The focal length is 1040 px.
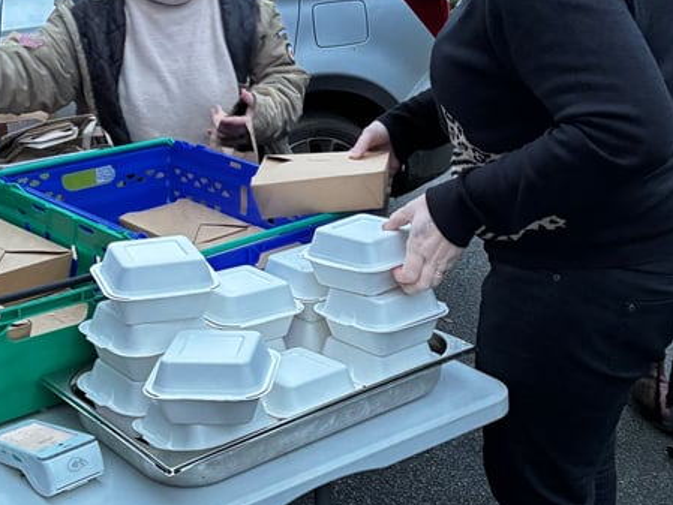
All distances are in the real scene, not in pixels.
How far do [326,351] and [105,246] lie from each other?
475 mm

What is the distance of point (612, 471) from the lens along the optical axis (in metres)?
2.09

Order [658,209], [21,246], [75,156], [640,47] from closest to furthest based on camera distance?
[640,47] < [658,209] < [21,246] < [75,156]

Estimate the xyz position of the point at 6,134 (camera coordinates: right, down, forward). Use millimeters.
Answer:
(-969, -348, 3033)

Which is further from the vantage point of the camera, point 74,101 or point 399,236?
point 74,101

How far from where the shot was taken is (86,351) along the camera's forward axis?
1713 millimetres

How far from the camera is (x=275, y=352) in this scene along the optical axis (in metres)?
1.57

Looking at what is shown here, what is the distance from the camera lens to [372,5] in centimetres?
431

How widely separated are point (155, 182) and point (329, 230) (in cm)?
105

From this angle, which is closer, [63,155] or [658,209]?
[658,209]

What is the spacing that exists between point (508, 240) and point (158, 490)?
0.66 metres

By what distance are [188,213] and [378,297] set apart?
969 millimetres

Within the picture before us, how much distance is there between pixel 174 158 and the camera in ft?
8.71

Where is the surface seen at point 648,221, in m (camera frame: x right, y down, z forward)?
(0.47, -0.05, 1.60)

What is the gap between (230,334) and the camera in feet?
5.01

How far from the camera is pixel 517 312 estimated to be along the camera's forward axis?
1.70m

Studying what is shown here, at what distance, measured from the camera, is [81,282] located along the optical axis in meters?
1.74

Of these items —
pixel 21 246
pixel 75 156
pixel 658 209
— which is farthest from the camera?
pixel 75 156

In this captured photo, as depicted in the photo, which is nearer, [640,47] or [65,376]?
[640,47]

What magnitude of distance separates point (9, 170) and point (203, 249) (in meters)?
0.68

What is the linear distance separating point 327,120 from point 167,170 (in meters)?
1.73

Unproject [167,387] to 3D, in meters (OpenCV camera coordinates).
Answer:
(-0.23, 0.18, 1.42)

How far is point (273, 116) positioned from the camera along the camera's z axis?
289 cm
